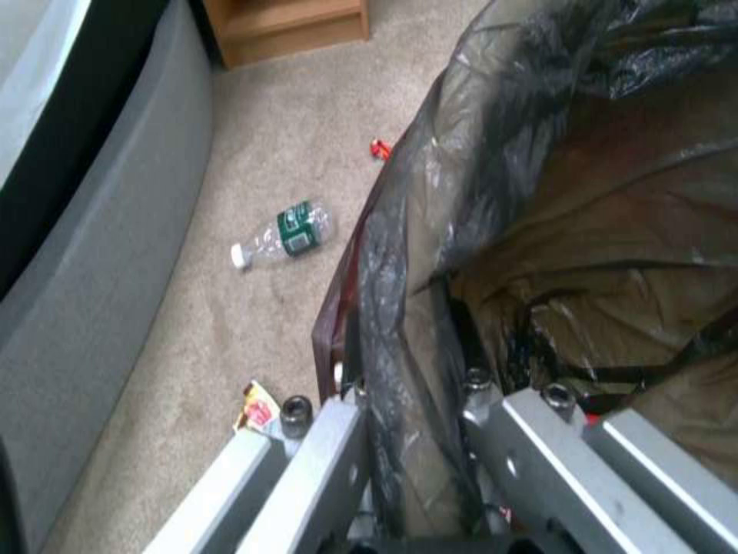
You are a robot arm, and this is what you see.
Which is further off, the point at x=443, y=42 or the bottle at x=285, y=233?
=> the point at x=443, y=42
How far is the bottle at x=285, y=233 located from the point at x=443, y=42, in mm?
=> 581 millimeters
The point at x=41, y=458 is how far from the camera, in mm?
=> 480 millimeters
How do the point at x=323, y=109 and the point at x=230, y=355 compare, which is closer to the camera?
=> the point at x=230, y=355
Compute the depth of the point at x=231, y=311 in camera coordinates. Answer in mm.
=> 689 millimeters
